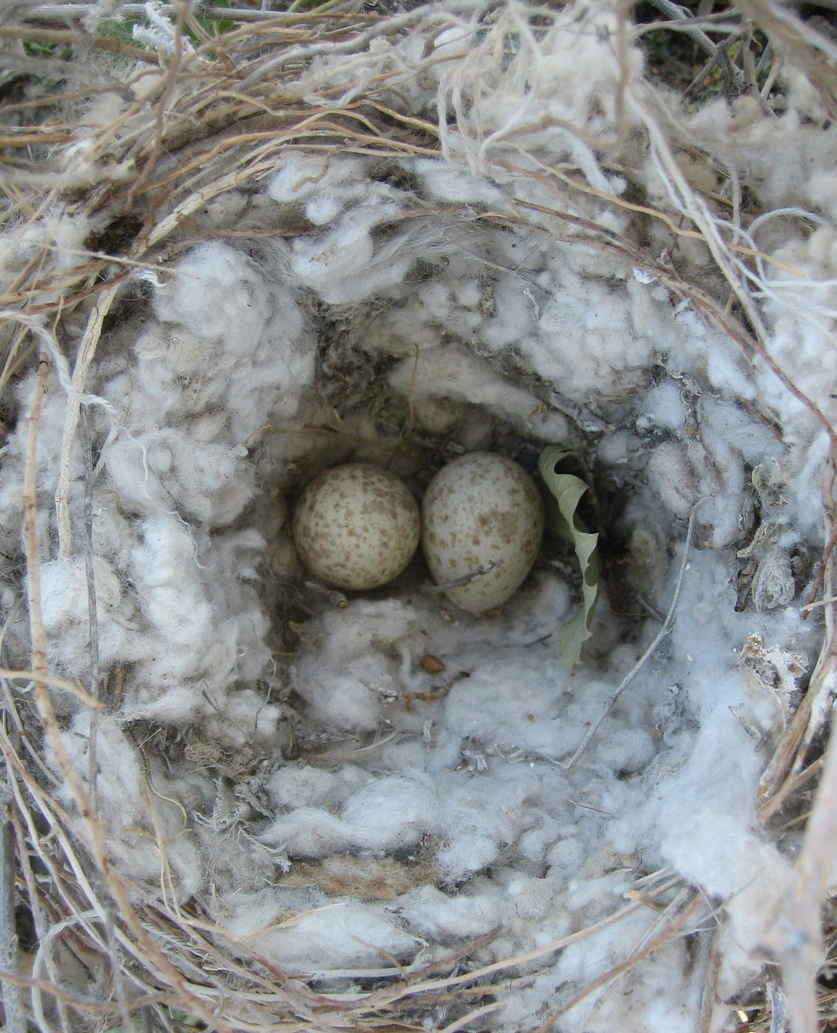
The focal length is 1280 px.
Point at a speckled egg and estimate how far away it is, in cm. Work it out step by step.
Location: (482, 529)
Edges: (477, 612), (485, 453)
Span in pixels = √((485 − 477)² + (612 − 453)²) = 159 px
Real span ≈ 2.0 cm
Depth = focal length × real span / span in pixels = 1280 × 2.0 / 159 = 16.1 cm
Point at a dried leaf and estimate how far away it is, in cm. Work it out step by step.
Location: (579, 540)
Edges: (558, 445), (570, 670)
Span in pixels = √((570 − 558)² + (670 − 445)²) = 225 px
Real span ≈ 2.7 cm
Depth = focal length × real span / span in pixels = 1280 × 2.7 / 225 = 15.4 cm
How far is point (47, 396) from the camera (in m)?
0.135
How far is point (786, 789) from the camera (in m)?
0.123
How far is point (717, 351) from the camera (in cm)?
13.3
